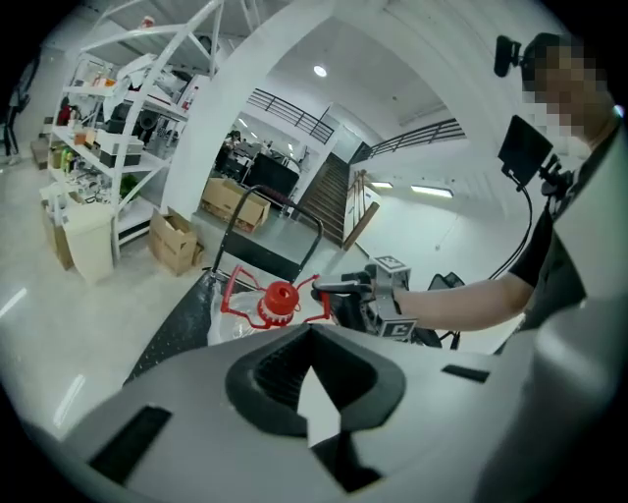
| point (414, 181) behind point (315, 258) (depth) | 5 feet. |
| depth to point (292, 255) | 5 feet. |
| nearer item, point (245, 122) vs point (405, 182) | Point (405, 182). |
